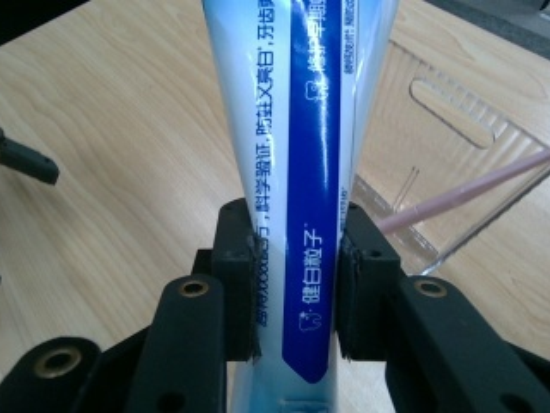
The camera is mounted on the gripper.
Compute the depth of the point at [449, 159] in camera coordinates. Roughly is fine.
9in.
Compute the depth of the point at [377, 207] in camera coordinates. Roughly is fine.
11in.
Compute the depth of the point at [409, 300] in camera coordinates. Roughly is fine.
3in.
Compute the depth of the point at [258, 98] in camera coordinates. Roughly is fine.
3in.
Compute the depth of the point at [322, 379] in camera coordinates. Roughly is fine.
3in.
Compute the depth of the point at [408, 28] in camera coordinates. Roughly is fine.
15in.
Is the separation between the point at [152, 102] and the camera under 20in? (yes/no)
Yes.
